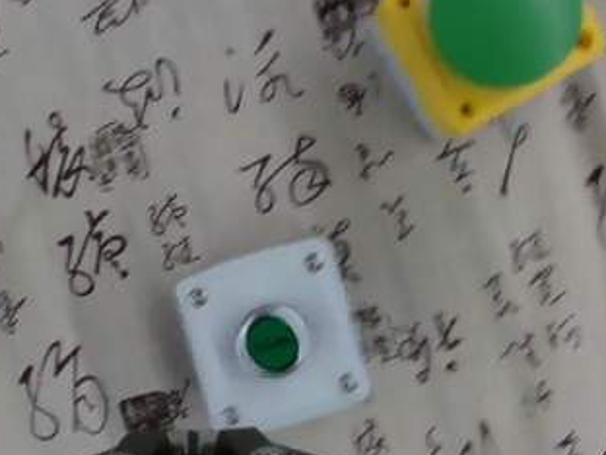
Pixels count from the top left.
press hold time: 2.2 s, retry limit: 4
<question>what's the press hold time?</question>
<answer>2.2 s</answer>
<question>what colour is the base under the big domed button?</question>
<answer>Yellow</answer>
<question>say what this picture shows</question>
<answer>A close view from above of two push-button boxes on a pale surface covered in dark handwritten-style characters.</answer>
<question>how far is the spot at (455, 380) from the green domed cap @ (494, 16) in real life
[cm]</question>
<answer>18.4 centimeters</answer>
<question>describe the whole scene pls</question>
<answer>Two square button units sit on a light surface covered in dark brush-style script. One is white with a small green button in a metal ring, and the other is yellow on top with a large green dome, partly cut off at the top right. Dark parts, probably the gripper, show at the bottom edge.</answer>
